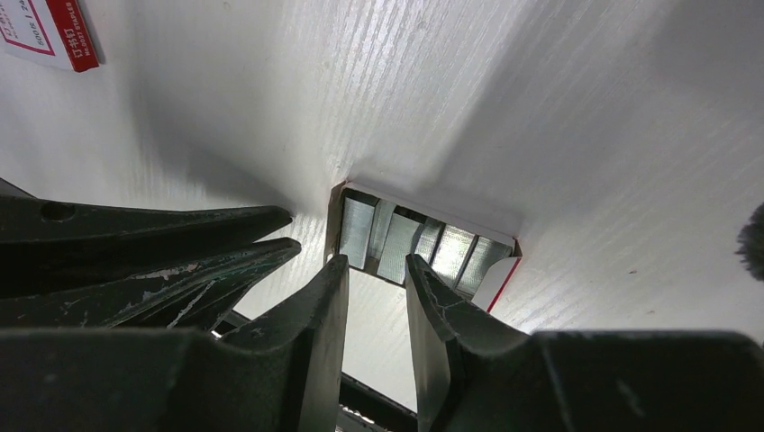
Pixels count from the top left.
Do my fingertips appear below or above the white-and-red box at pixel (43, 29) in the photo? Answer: below
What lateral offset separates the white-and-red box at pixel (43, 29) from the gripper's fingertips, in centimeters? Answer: left 12.4 cm
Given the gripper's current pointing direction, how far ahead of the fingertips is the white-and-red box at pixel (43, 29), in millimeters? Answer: 64 mm
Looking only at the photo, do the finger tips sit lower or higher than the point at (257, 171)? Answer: lower
